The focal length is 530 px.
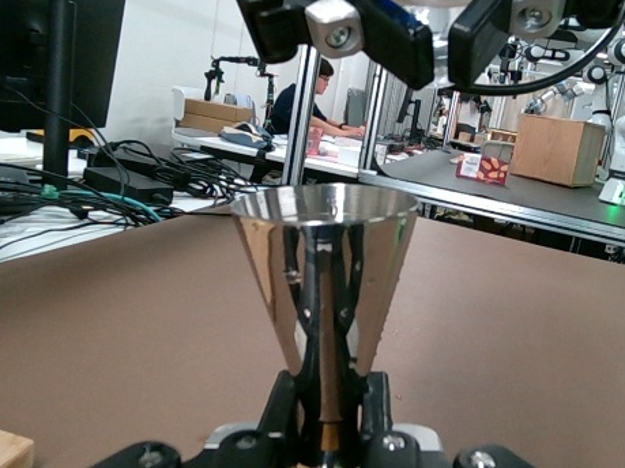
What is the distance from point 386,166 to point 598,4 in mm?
1979

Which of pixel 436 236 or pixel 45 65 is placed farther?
pixel 436 236

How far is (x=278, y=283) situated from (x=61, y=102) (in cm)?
95.8

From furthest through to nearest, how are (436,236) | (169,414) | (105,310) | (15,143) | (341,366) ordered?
(15,143)
(436,236)
(105,310)
(169,414)
(341,366)

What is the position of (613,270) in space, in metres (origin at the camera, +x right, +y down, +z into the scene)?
(0.636, 0.078, 1.061)

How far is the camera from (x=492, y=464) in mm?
107

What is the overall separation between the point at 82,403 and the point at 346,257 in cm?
37.9

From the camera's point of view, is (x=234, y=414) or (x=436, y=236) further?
(x=436, y=236)

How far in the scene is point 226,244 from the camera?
0.85 meters

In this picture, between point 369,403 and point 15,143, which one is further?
point 15,143

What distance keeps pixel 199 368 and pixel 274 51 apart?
33.3 cm

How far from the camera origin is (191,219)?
961mm

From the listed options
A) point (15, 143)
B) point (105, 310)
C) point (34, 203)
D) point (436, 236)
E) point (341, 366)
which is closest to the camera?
point (341, 366)

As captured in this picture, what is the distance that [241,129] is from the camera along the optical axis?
2.25 meters

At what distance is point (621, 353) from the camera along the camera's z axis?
642 millimetres

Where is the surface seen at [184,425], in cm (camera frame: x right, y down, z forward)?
(-9.4, 14.1, 40.9)

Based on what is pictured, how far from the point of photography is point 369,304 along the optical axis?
0.12m

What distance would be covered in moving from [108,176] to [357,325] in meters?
1.04

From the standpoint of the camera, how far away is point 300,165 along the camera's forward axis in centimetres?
133.8

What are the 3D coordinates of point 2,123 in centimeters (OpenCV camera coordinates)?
(-52.5, -19.0, 93.7)

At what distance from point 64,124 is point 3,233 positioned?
0.898ft

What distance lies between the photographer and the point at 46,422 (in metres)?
0.39

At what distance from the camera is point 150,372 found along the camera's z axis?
0.47 meters
